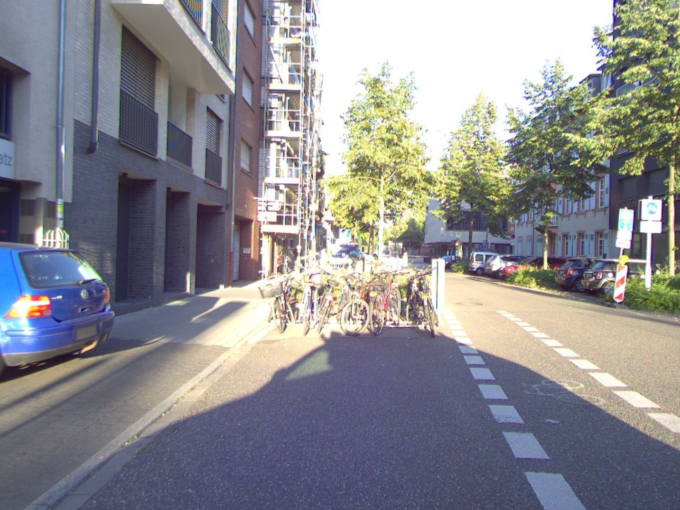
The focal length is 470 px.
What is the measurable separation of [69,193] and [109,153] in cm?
147

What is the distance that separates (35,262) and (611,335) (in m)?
8.61

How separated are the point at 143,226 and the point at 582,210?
30.2 meters

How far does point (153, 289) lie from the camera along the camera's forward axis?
36.3 ft

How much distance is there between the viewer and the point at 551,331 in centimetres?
857

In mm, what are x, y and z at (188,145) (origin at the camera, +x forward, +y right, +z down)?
(13303, -4264, -2958)

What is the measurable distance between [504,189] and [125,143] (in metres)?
34.9

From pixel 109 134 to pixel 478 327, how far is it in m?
7.86

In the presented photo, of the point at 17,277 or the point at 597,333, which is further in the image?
the point at 597,333

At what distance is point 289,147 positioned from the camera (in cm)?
2266

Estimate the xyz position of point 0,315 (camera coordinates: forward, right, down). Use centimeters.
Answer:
(472, -334, 57)

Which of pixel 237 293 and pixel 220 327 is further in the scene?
pixel 237 293

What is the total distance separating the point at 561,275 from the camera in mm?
20400

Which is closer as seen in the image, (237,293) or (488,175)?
(237,293)

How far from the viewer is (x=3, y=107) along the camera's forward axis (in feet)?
22.1

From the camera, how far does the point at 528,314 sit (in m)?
10.9

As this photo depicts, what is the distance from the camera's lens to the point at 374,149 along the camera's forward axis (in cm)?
1343

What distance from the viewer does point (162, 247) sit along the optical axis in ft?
37.6

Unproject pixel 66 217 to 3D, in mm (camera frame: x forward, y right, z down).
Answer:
(7685, -4421, -586)

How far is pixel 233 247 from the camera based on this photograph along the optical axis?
1774cm

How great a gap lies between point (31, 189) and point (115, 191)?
2112mm

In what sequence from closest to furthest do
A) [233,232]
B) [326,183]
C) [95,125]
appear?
[95,125]
[326,183]
[233,232]

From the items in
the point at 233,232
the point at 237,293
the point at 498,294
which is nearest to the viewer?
the point at 237,293
